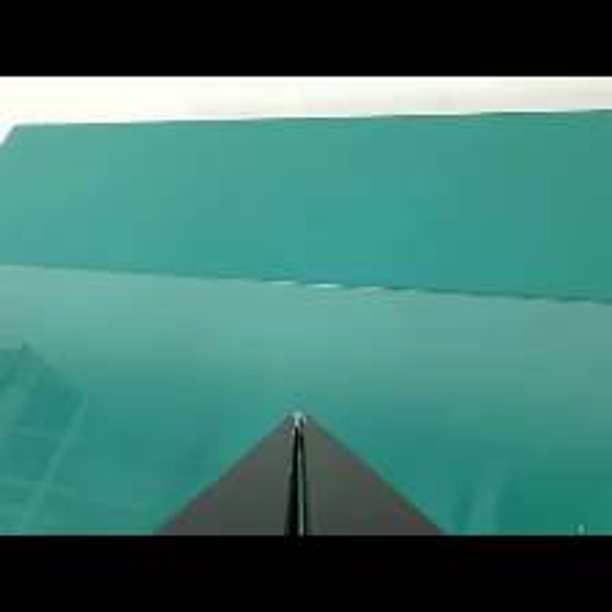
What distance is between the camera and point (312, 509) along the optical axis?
128mm

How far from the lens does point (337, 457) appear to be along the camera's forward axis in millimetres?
136

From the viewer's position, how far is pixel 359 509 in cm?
11.1

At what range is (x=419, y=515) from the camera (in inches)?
4.37

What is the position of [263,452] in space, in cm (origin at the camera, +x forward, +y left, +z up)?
(14.0, 0.0, -2.5)

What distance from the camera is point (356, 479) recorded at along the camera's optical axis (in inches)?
4.93

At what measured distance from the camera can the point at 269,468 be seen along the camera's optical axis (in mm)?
131

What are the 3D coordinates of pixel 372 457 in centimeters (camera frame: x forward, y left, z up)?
(58.6, -10.0, -11.0)

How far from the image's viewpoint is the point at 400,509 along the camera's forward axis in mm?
112

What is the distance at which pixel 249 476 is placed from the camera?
4.97 inches

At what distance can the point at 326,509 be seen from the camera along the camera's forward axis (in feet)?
0.393
